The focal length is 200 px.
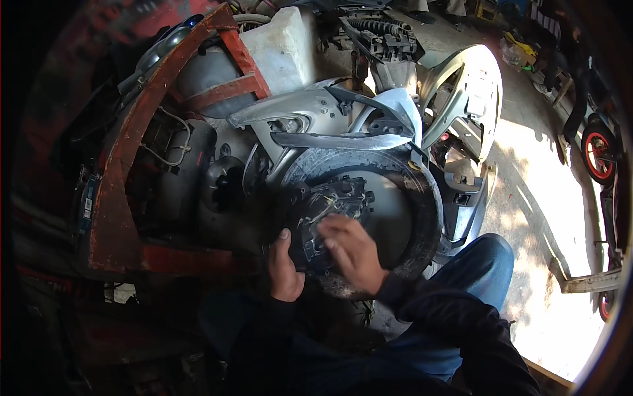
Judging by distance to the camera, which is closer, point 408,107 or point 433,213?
point 433,213

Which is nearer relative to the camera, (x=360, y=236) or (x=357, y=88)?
(x=360, y=236)

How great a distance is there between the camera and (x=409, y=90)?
0.596 meters

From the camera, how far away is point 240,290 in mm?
583

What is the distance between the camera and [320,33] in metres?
0.976

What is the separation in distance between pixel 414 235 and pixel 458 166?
1.516ft

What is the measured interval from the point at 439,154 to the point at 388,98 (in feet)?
1.171

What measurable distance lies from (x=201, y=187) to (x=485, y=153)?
1.249 meters

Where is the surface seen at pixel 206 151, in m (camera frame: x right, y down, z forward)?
(-0.504, -0.233, 0.776)

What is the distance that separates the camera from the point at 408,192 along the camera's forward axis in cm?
63.8

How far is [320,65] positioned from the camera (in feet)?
3.344

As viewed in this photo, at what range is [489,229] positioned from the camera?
0.651m

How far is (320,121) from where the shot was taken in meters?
0.699

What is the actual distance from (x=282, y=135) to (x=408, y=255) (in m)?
0.539

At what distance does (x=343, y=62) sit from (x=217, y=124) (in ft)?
2.749

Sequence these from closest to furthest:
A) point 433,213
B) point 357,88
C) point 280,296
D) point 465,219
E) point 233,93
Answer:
point 280,296, point 433,213, point 465,219, point 233,93, point 357,88

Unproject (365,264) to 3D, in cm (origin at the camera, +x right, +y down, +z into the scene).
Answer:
(7.1, 9.4, 30.2)

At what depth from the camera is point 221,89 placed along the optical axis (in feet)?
2.342

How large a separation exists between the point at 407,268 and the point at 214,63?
1.087m

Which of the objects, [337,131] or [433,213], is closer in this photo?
[433,213]

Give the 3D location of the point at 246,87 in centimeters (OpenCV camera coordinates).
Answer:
(-32.1, -50.7, 73.3)

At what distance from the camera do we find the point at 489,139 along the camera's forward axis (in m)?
0.565

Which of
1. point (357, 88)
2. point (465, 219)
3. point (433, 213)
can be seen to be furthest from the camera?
point (357, 88)
